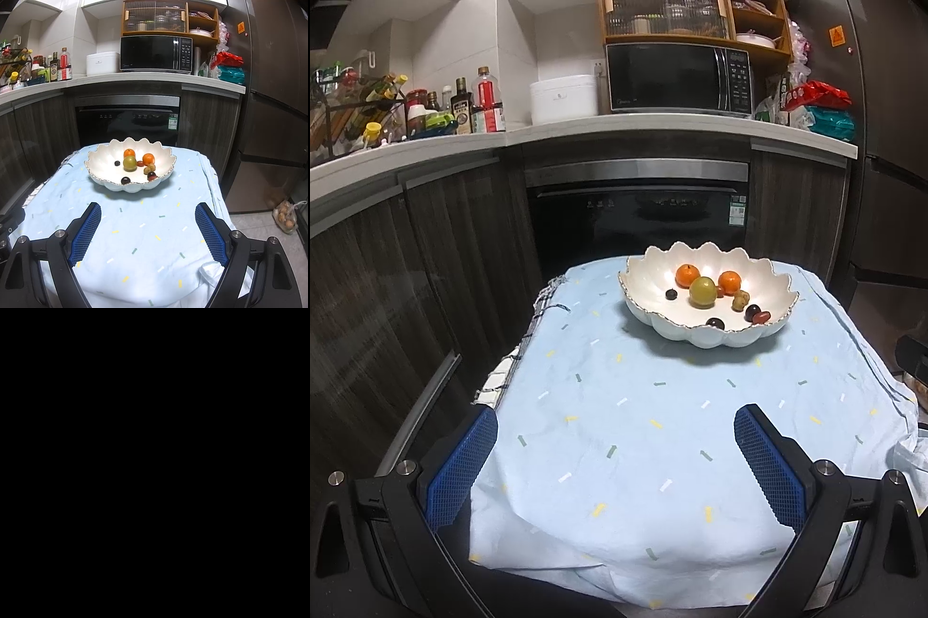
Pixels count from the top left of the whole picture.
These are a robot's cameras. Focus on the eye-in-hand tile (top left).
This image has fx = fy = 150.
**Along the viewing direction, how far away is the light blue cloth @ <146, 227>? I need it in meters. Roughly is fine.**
Approximately 0.29 meters.

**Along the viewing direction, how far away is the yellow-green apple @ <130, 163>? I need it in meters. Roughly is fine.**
Approximately 0.46 meters.

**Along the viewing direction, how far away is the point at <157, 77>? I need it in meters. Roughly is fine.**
Approximately 0.60 meters.

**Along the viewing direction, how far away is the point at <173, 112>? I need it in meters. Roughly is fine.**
Approximately 0.71 meters.

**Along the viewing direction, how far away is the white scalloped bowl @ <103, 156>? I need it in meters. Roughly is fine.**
Approximately 0.50 meters.

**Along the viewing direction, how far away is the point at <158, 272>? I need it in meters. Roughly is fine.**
Approximately 0.20 meters.

